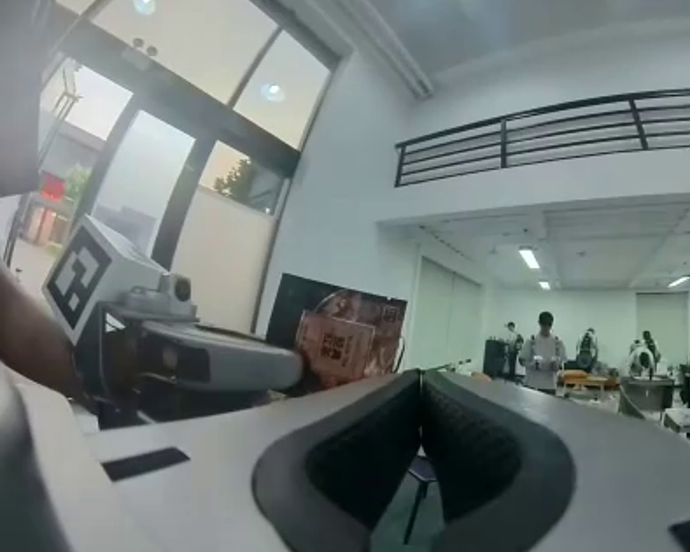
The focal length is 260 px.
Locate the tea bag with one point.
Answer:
(349, 335)

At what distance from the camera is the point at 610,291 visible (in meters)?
5.269

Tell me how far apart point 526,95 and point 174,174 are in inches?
182.66

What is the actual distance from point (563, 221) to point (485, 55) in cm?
309.5

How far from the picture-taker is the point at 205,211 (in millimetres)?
2794

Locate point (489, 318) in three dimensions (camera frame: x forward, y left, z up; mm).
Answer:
(7900, -4691, -1535)

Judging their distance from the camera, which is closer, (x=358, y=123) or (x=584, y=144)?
(x=584, y=144)

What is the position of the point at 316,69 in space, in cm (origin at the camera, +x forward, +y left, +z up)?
(342.4, 61.7, 312.2)

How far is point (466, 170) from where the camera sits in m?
3.165

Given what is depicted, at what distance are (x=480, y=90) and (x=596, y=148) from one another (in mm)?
2220

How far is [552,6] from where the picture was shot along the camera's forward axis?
1.730m

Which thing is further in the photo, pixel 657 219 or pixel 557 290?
pixel 557 290

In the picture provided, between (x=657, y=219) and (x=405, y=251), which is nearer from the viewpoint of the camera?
(x=657, y=219)

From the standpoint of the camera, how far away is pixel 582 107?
6.594 ft

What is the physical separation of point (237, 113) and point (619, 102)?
473.6cm

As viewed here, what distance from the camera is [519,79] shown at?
2759 millimetres

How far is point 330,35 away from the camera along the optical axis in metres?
3.173

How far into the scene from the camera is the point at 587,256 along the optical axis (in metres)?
3.734
